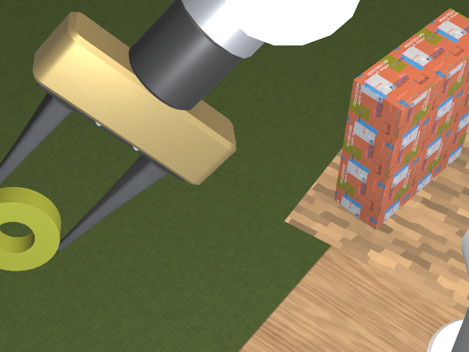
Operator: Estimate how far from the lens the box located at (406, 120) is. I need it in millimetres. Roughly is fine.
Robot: Around 947 millimeters
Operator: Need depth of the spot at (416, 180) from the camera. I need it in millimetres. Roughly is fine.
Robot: Around 1081 millimeters
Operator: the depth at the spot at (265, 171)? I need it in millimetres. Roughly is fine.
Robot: Around 2016 millimeters
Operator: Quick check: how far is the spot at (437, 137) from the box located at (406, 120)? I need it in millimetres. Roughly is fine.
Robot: Around 119 millimeters
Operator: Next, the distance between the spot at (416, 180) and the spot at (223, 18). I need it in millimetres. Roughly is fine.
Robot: Around 550 millimeters
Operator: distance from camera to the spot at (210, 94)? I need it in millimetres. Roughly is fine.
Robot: Around 2172 millimeters
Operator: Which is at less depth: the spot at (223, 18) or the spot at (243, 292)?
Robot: The spot at (223, 18)
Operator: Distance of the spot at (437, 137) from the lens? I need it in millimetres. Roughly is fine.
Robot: Around 1050 millimeters
